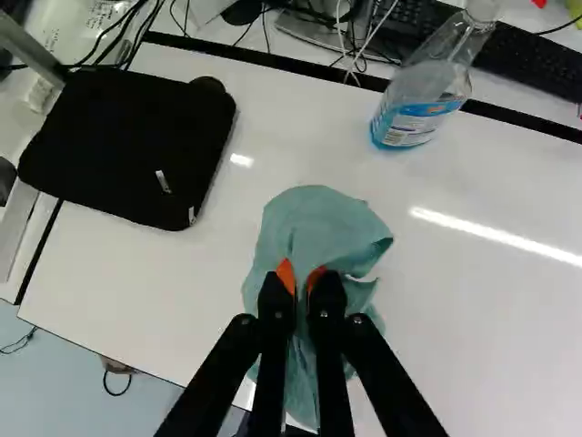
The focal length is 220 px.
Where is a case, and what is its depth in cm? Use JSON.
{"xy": [128, 150], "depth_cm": 35.1}
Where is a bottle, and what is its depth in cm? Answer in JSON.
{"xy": [411, 123], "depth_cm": 31.8}
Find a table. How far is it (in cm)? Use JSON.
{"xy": [464, 320], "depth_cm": 34.1}
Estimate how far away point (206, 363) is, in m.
0.10
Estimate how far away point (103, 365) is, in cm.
105.0
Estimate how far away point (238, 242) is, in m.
0.36
